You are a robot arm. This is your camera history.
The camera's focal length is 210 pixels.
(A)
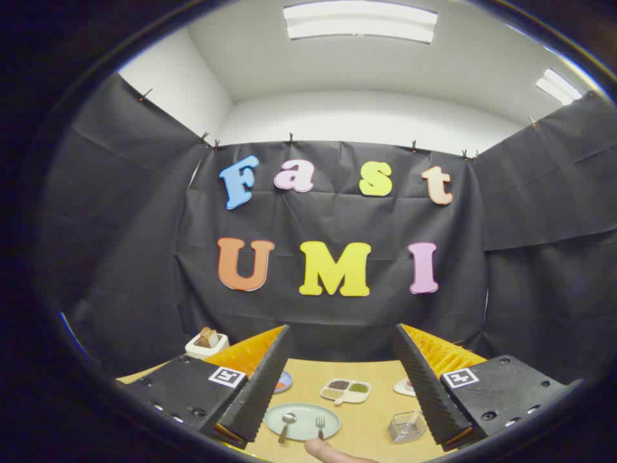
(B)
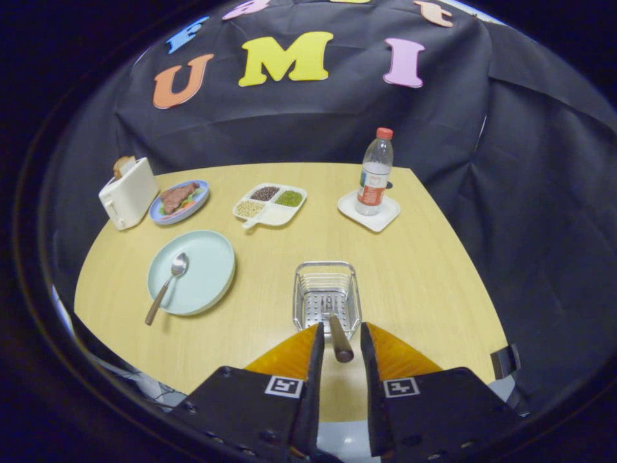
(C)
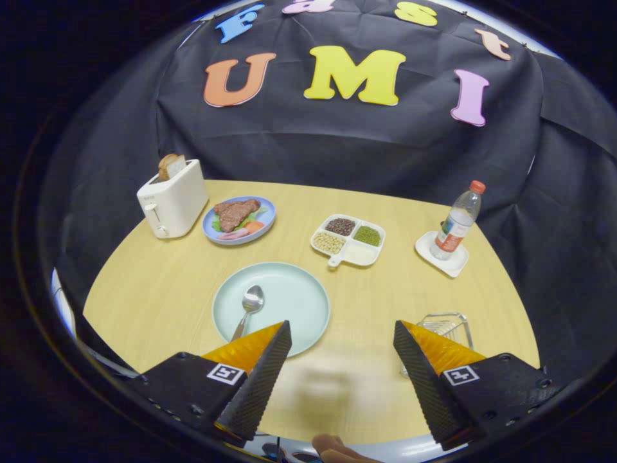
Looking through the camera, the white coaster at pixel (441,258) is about seventeen inches away.
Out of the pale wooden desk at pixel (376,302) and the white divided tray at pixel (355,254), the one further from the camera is the white divided tray.
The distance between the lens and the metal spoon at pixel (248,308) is thirteen inches.
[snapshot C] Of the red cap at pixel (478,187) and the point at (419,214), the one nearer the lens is the red cap at pixel (478,187).
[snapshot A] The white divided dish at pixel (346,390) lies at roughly twenty inches from the camera.
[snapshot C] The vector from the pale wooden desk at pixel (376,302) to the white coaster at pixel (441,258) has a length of nine inches.
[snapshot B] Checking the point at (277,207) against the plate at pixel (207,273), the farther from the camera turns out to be the point at (277,207).
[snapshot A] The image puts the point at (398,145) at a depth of forty-nine inches.
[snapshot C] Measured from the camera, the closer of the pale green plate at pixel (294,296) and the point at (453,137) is the pale green plate at pixel (294,296).
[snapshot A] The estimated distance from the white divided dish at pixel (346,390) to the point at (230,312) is twenty-seven inches.
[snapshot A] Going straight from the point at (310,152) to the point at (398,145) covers twenty-five inches.
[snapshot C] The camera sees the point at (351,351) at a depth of eleven inches.
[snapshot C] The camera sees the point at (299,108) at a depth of twenty-six inches.
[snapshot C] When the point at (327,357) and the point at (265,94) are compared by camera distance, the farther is the point at (265,94).
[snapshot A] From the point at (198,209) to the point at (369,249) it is thirty-nine inches.
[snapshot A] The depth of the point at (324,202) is forty-four inches.
